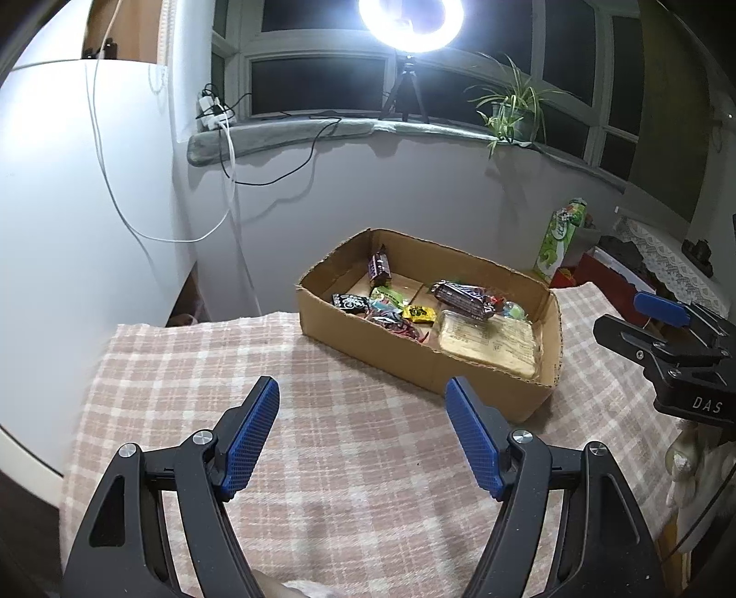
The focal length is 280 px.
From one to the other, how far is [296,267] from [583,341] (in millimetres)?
671

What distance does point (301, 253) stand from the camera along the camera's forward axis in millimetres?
720

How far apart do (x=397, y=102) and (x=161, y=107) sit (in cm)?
56.4

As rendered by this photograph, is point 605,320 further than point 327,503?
No

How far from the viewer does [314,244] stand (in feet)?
2.335

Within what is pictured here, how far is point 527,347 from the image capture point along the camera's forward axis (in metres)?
0.245

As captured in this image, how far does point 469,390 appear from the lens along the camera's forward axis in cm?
10.1

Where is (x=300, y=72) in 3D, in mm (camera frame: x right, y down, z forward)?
(-293, -1088, 965)

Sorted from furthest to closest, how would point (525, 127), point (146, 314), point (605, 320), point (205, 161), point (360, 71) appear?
point (360, 71), point (525, 127), point (205, 161), point (146, 314), point (605, 320)

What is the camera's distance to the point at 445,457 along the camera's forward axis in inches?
8.09

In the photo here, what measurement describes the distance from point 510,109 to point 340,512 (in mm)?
840

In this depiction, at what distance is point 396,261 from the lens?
1.268 ft

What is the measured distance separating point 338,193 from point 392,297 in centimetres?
42.2

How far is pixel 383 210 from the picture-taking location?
0.688 m

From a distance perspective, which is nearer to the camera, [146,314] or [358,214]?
[146,314]

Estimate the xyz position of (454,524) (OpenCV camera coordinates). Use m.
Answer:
(0.069, 0.165, 0.158)

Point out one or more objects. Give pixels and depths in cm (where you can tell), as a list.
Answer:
- white cabinet (69,207)
- checked tablecloth (322,460): 20.1 cm
- green carton (561,239): 76.6 cm
- shallow cardboard box (368,343): 25.2 cm
- dark bar (380,268): 34.7 cm

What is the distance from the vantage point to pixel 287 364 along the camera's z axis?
27.2 centimetres
